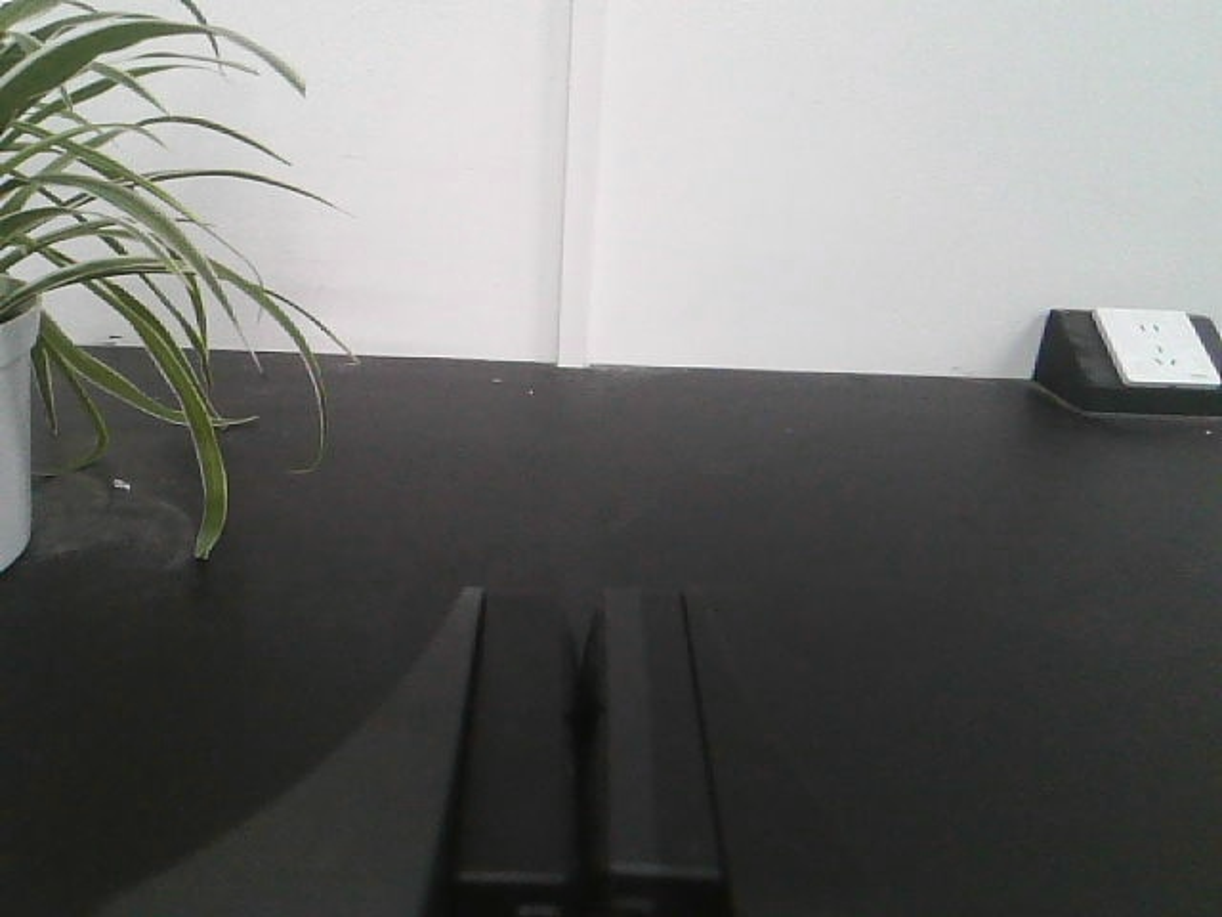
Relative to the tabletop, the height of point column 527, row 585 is 0.0 centimeters.
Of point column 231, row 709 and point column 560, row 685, point column 231, row 709 is lower.
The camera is 24.9 centimeters above the tabletop.
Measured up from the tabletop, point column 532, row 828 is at 19.0 centimeters.
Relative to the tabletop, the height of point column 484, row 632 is 18.9 centimeters.
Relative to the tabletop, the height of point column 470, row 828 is 19.0 centimeters.
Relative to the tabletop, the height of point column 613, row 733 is 19.2 centimeters.
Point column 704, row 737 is 19.2 centimeters above the tabletop.
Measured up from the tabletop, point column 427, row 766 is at 19.3 centimeters.
